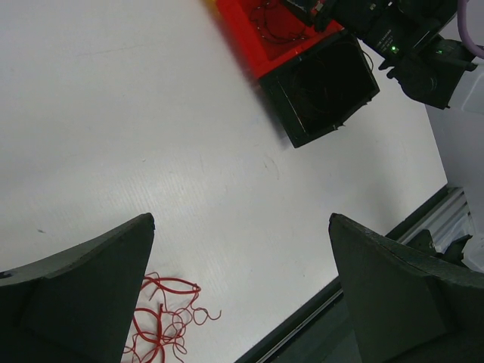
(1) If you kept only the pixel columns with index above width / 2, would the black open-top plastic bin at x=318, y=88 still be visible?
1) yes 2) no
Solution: 1
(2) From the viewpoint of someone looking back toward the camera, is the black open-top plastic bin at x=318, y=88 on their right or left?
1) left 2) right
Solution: 1
